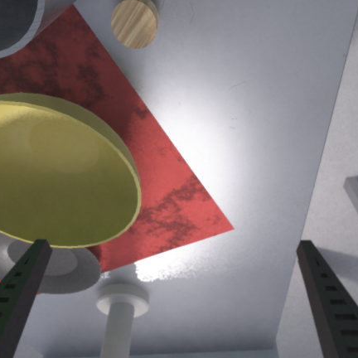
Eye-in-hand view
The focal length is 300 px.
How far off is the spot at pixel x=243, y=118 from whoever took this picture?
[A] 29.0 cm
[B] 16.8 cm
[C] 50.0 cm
[A] 29.0 cm

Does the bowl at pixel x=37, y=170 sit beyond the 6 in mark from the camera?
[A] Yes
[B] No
[A] Yes

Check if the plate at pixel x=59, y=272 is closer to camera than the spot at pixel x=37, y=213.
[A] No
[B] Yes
[A] No

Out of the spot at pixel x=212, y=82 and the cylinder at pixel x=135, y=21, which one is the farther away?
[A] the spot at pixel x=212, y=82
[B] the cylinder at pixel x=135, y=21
[A] the spot at pixel x=212, y=82

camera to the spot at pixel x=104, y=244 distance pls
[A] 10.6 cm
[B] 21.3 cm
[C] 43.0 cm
[C] 43.0 cm

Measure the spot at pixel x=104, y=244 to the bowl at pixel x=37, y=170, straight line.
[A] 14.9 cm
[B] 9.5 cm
[A] 14.9 cm

